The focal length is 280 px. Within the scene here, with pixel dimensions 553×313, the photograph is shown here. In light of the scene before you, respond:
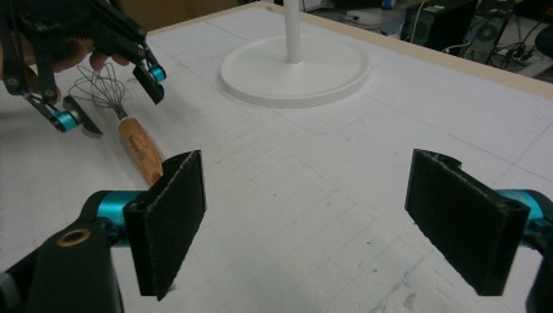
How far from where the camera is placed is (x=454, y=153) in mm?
255

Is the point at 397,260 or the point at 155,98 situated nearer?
the point at 397,260

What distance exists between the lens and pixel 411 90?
339 millimetres

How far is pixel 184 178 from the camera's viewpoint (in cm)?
8.8

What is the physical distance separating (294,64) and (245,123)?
0.434 ft

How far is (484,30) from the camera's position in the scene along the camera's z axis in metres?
1.487

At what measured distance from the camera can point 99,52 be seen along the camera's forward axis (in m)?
0.271

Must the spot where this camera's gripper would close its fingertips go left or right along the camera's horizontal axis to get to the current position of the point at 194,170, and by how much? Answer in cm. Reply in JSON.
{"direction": "left", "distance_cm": 3.7}

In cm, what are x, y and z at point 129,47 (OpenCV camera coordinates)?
(-13.7, -10.2, 26.4)

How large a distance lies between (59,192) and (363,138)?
29.1cm

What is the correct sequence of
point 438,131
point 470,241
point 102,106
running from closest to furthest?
point 470,241, point 438,131, point 102,106

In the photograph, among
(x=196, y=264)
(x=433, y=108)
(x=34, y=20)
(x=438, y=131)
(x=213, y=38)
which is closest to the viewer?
(x=196, y=264)

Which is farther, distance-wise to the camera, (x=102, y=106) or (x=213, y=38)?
(x=213, y=38)

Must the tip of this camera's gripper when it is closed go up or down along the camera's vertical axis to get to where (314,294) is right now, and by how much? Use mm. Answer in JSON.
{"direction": "down", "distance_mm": 79}

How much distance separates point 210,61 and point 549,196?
1.404 ft

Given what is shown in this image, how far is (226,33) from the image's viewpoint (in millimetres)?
539

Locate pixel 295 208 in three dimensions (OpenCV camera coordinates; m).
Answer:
(0.015, 0.041, 0.225)

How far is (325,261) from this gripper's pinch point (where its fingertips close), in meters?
0.104

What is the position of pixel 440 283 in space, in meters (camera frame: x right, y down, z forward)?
(0.101, 0.079, 0.174)

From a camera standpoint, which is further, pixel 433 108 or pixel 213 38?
pixel 213 38

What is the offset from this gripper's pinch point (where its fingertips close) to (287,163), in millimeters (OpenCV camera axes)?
(2, 0, 151)

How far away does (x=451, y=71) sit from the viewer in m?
0.367

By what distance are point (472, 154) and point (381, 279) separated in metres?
0.155

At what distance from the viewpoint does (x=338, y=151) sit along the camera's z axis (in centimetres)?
27.0

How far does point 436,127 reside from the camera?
0.285 meters

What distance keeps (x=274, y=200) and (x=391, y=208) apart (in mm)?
92
